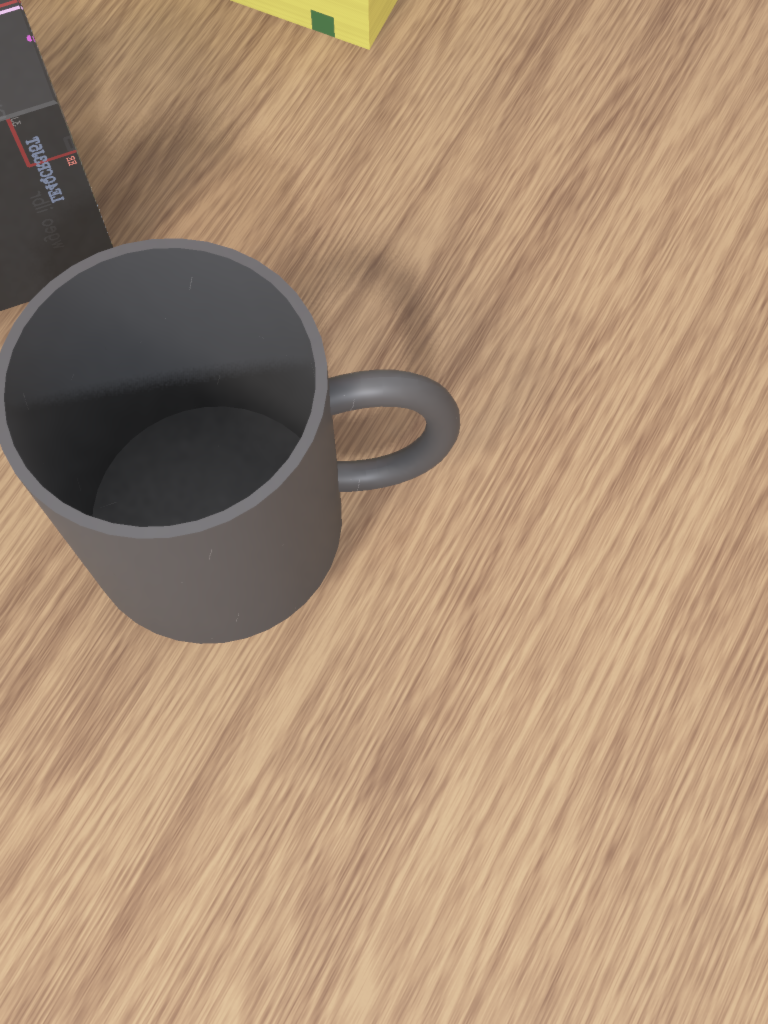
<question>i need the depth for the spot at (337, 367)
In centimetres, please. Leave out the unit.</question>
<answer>41.6</answer>
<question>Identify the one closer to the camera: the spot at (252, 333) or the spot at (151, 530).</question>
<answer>spot at (151, 530)</answer>
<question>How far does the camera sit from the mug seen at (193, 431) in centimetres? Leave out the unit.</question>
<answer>40.3</answer>
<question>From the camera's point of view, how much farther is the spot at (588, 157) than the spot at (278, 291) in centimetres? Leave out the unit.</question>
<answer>13.4</answer>
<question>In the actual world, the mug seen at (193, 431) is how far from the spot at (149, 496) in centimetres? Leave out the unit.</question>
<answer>2.7</answer>
